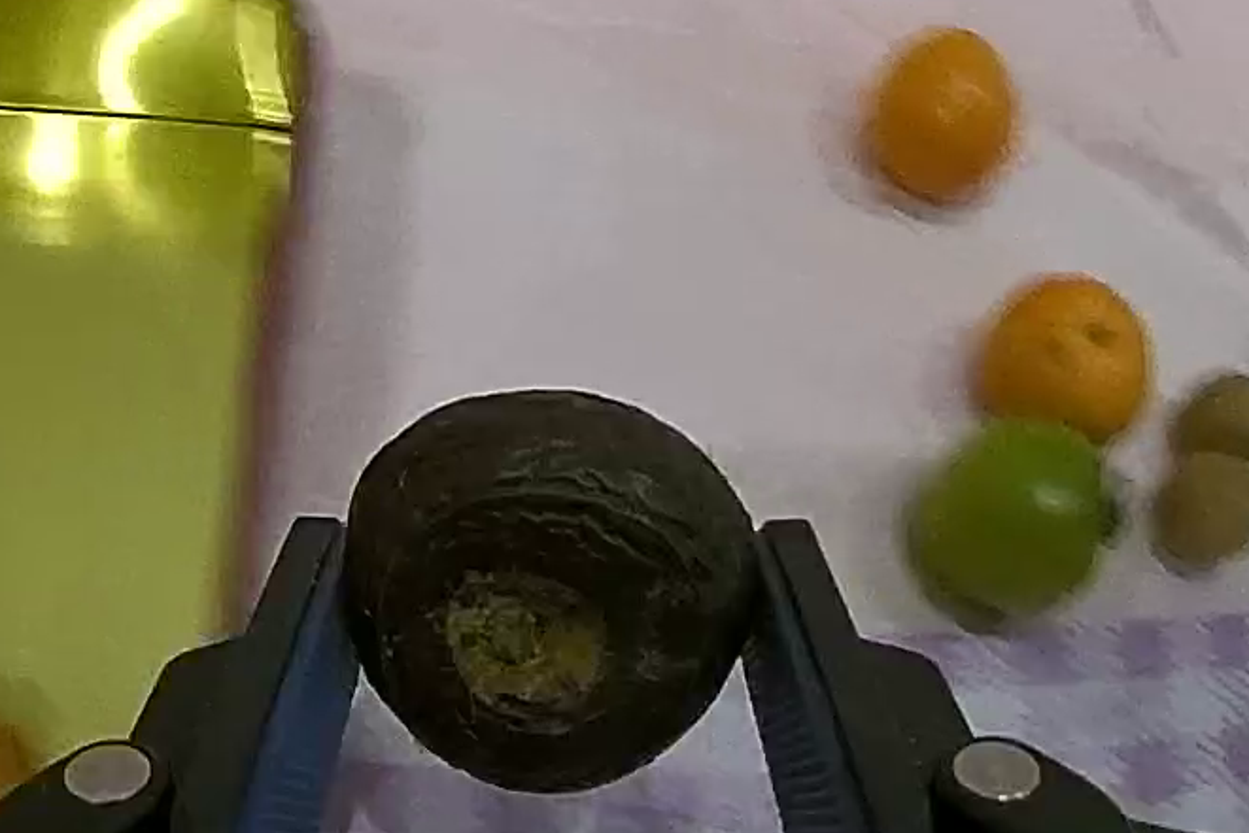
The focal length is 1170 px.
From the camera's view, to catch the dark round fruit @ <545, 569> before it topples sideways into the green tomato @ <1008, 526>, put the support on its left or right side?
right

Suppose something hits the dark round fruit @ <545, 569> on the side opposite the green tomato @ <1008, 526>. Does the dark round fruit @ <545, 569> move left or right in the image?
right

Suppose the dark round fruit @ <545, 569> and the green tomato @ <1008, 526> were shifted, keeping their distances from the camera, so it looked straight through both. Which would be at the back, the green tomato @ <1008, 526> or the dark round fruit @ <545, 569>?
the green tomato

